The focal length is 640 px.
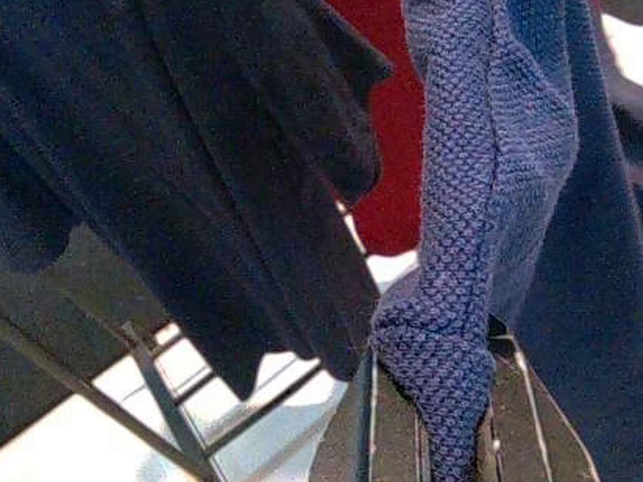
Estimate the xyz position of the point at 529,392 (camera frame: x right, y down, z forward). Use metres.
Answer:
(0.026, 0.019, 0.076)

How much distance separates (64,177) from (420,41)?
0.509 m

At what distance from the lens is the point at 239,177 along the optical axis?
525 mm

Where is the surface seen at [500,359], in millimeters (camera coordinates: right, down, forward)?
(23, 15, 80)

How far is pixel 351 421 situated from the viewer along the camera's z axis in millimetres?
76

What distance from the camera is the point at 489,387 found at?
0.247ft

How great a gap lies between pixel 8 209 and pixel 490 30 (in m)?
0.589

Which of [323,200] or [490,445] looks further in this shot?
[323,200]

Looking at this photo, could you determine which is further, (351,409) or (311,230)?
(311,230)

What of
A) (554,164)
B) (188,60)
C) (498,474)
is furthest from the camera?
(188,60)

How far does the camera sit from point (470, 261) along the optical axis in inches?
3.21

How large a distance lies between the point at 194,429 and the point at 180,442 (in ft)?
0.336

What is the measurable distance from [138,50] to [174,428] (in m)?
0.700

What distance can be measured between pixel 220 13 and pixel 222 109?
76 millimetres

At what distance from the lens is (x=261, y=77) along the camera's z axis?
0.455m

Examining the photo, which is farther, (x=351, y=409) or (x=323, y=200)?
(x=323, y=200)

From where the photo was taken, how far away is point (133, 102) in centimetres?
48.9

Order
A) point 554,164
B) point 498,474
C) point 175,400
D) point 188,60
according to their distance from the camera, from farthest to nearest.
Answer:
1. point 175,400
2. point 188,60
3. point 554,164
4. point 498,474

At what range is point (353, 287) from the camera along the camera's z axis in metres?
0.662

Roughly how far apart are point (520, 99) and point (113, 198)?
1.723 feet

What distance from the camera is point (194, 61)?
0.451m

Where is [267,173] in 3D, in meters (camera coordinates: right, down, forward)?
(-0.044, -0.056, 0.530)

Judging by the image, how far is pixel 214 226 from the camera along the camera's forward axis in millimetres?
592
